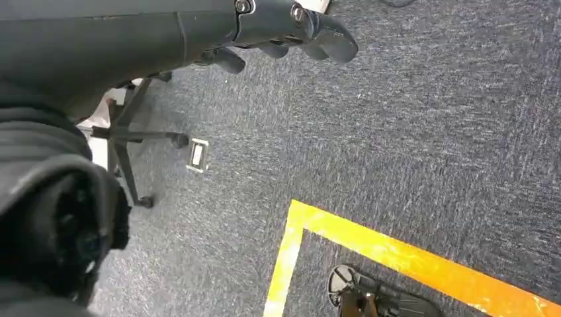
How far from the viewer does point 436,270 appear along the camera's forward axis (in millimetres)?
440

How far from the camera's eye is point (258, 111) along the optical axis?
732 mm

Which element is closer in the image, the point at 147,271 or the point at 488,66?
the point at 488,66

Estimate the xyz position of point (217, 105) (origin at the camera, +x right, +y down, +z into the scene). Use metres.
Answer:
(-0.203, -0.161, 0.844)

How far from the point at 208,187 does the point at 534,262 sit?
0.715 metres

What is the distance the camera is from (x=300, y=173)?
62.5 cm

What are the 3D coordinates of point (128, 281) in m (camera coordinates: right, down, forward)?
(-0.578, 0.450, 1.035)

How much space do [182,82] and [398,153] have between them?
2.585ft

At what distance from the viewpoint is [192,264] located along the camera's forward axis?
2.692 ft

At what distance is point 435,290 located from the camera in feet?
1.435

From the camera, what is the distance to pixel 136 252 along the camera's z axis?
102.7 cm

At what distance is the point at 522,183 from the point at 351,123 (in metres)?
0.285

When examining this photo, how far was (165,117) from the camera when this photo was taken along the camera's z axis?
3.365 feet

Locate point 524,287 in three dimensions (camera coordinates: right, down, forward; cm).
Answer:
(31.9, 17.1, 37.5)

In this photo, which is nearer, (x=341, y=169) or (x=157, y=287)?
(x=341, y=169)

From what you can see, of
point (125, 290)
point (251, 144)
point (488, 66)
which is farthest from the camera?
point (125, 290)

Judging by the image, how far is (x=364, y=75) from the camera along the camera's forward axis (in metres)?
0.563

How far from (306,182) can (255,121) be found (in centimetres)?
22.8

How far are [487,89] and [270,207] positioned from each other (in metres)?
0.475

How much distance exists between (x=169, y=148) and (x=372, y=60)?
2.412 ft

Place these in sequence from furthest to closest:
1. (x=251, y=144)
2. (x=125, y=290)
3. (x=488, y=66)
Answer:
(x=125, y=290)
(x=251, y=144)
(x=488, y=66)

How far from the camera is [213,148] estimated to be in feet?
2.721
